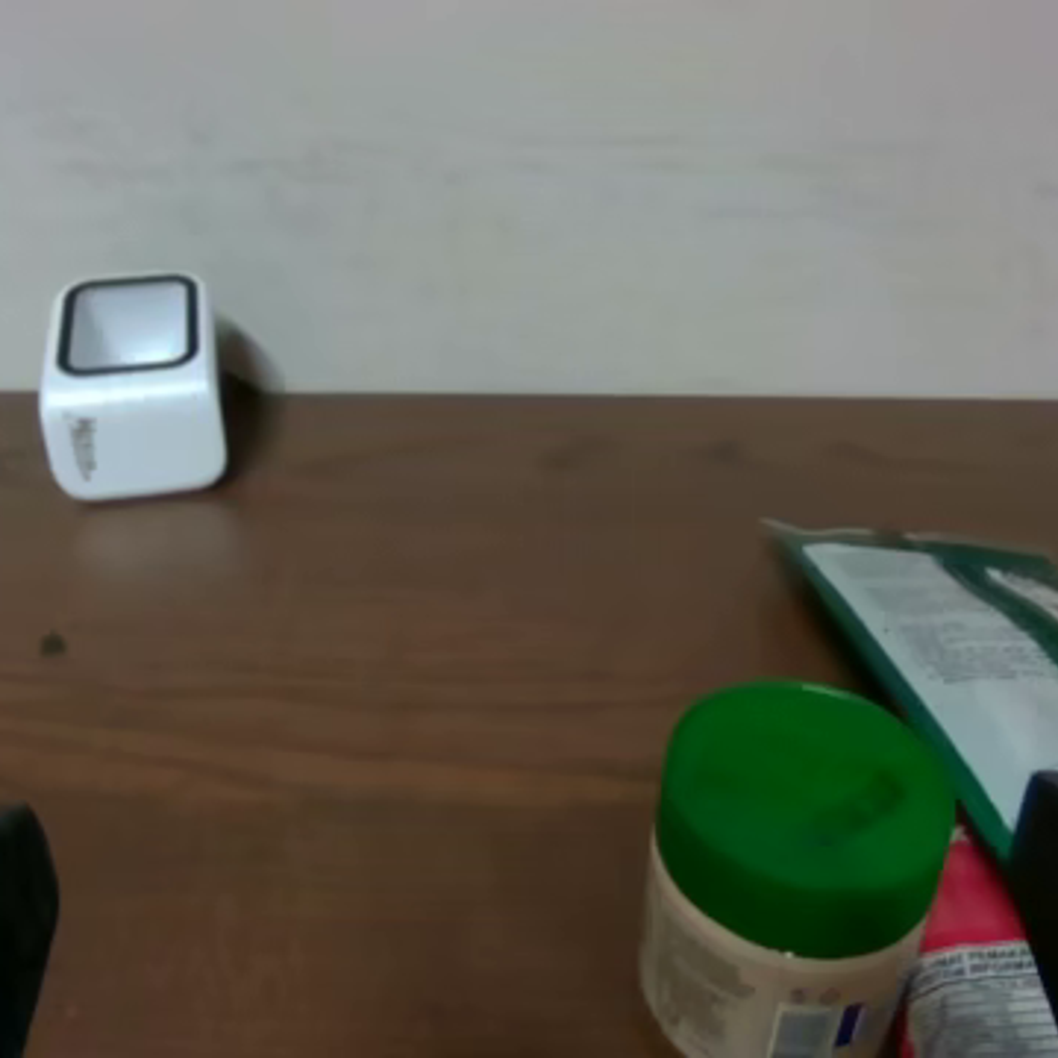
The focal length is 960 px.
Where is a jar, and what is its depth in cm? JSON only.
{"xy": [803, 797], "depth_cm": 21.1}
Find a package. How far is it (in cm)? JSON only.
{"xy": [1006, 662], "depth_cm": 31.3}
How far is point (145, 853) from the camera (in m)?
0.30
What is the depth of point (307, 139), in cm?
53.9
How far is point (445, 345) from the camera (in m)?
0.60
